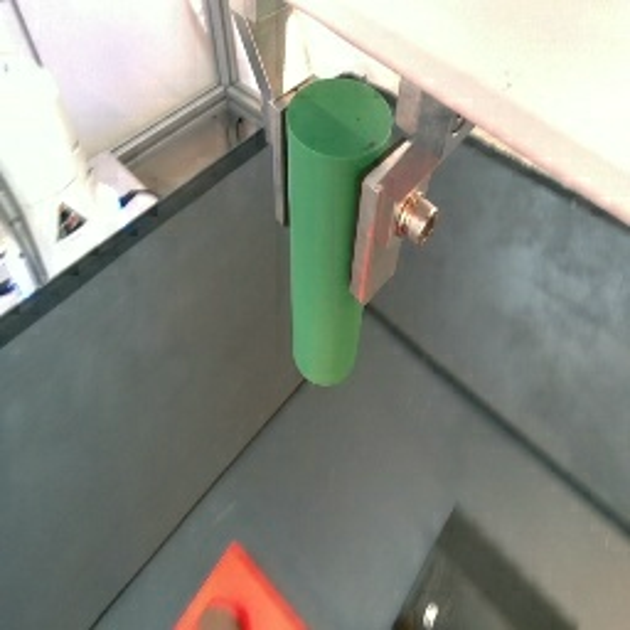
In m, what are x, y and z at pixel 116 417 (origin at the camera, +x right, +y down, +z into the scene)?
(-0.189, 0.074, 0.380)

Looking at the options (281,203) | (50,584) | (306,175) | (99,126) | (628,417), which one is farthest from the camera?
(99,126)

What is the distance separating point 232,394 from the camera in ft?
1.458

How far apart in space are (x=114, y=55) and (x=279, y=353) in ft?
2.175

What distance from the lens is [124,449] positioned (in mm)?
384

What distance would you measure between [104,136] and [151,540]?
72.2cm

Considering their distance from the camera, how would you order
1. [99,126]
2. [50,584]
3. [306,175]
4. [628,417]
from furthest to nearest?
1. [99,126]
2. [628,417]
3. [50,584]
4. [306,175]

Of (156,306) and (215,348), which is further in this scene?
(215,348)

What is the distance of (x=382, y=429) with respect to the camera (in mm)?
466

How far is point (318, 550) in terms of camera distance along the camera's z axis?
40.2 centimetres

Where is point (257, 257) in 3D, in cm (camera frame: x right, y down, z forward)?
(-6.0, -5.4, 46.2)

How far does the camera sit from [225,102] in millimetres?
936

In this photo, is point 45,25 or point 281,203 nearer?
point 281,203

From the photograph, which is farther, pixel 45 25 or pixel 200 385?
pixel 45 25

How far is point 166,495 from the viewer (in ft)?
1.330

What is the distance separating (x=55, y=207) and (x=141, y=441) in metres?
0.253

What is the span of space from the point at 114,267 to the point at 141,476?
0.162 m

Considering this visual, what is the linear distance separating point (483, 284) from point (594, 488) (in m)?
0.202

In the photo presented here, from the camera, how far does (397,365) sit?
51.0cm

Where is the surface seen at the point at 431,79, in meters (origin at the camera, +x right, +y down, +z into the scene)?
(0.025, -0.035, 0.076)

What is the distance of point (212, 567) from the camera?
39.6cm

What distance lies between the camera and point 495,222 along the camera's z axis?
46.9 cm

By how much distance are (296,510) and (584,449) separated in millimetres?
319
